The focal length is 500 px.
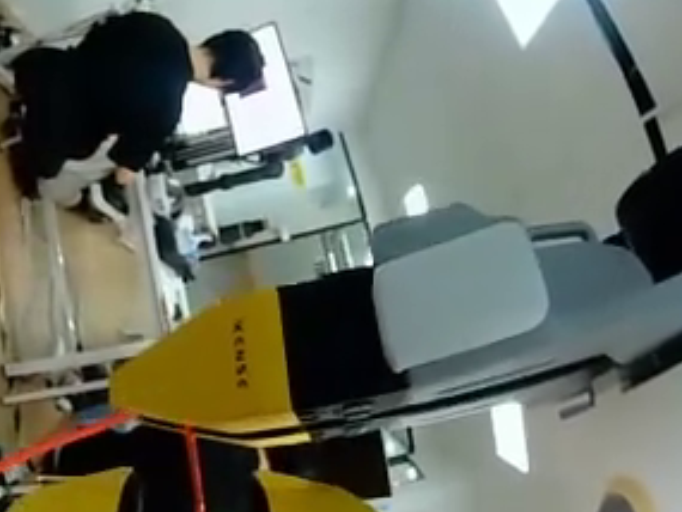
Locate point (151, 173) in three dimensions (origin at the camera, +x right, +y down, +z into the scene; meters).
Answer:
(-0.740, -0.333, 1.884)

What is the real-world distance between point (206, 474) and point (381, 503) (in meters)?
3.792

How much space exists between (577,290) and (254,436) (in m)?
0.082

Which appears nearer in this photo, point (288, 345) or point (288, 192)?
point (288, 345)

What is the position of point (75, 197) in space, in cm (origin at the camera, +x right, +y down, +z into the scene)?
(-122.4, -28.2, 210.8)

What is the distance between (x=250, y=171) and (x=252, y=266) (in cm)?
285.1

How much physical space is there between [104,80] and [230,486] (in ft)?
4.138

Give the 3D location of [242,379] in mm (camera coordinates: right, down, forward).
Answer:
(-19, 24, 96)

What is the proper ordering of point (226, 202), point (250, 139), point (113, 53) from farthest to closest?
point (226, 202) → point (250, 139) → point (113, 53)

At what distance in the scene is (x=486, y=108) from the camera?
2.942 m

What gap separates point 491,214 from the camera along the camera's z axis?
328.5cm

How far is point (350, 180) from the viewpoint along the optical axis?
19.935ft

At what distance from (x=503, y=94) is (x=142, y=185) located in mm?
2033

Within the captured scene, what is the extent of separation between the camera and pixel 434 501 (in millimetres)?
4581

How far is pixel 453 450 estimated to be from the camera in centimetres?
490.2

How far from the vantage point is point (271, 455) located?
148.6 centimetres

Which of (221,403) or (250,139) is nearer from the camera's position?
(221,403)

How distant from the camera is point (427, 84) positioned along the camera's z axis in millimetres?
3770

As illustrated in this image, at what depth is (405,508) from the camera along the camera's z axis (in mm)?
4542

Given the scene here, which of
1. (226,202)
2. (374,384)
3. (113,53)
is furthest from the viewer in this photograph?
(226,202)

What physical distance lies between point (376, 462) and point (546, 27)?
6.760ft

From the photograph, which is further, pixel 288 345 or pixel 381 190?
pixel 381 190

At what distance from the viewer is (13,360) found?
1766 millimetres
